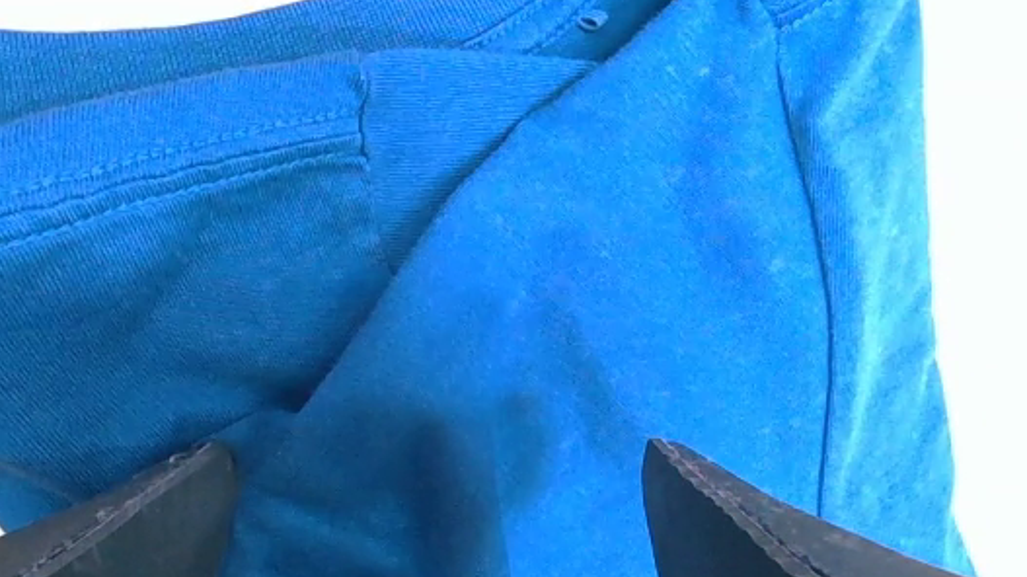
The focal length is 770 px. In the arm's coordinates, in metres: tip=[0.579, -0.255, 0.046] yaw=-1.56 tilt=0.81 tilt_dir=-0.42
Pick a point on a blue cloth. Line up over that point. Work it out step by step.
Blue cloth: at (509, 209)
Where the gripper would land: (416, 441)
Error right in the image: about 0.021 m
Error up in the image: about 0.047 m
Image right, in the arm's axes = (cos(yaw), sin(yaw)) = (cos(-1.56), sin(-1.56)) = (0.011, -1.000)
Image up, in the arm's axes = (-sin(yaw), cos(yaw)) = (1.000, 0.011)
Move = error right * image right + error up * image up = 0.021 * (0.011, -1.000) + 0.047 * (1.000, 0.011) = (0.047, -0.020) m
New position = tip + move = (0.579, -0.255) + (0.047, -0.020) = (0.626, -0.275) m
Distance to move = sqrt(0.047^2 + (-0.020)^2) = 0.051 m
Lined up before the move (within 0.02 m)? 0.051 >= 0.02, so no
